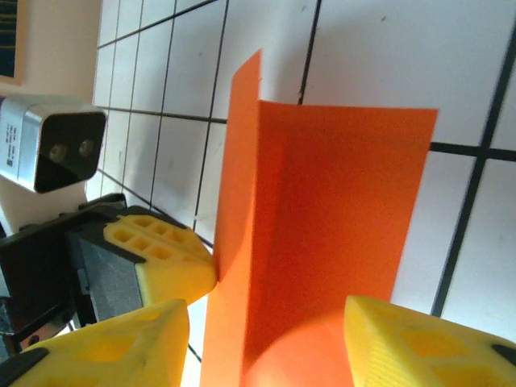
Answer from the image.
How far forward of the tool tip is the orange paper @ (x=319, y=185), along the tool axis in m? Use a full sentence.
=> Along the tool axis, the orange paper @ (x=319, y=185) sits beyond the tool tip by 0.095 m.
You're trying to reach the orange paper @ (x=319, y=185). Move left or right? Use a full sentence.
=> With respect to the fingers, the orange paper @ (x=319, y=185) is located on the right.
